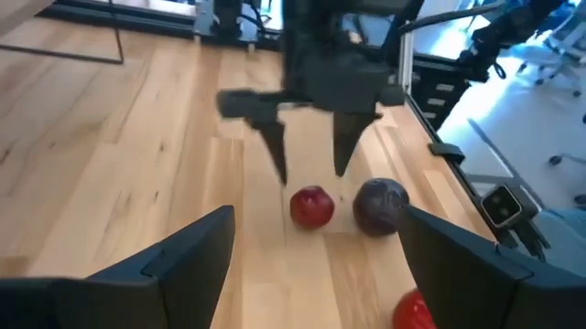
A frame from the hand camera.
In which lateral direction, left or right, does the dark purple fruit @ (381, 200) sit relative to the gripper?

It's right for the dark purple fruit @ (381, 200).

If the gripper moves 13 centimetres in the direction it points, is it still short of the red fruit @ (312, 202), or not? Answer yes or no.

yes

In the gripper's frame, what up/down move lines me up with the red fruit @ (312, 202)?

It's 8.3 centimetres down in the gripper's frame.

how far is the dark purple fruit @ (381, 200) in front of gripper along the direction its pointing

18.4 centimetres along the approach axis.

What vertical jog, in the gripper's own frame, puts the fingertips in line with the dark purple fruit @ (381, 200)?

It's 8.3 centimetres down.

